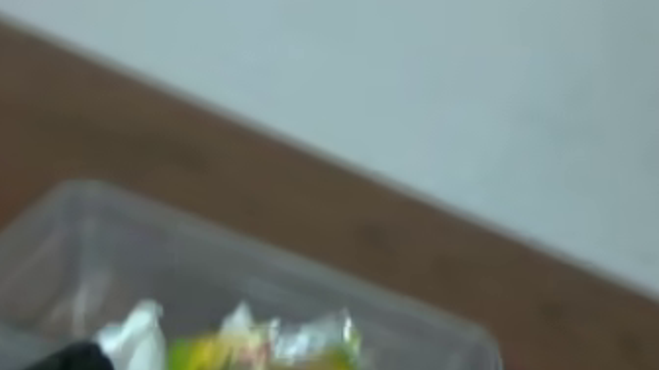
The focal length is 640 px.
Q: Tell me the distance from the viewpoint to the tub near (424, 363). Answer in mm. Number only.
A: 466
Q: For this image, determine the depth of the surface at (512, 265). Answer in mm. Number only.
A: 679
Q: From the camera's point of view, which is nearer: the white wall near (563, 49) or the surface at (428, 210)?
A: white wall near (563, 49)
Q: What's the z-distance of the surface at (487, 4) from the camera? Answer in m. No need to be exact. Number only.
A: 0.61
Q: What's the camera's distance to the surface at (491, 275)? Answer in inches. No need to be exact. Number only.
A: 26
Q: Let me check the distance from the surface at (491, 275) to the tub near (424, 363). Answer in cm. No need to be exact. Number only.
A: 22
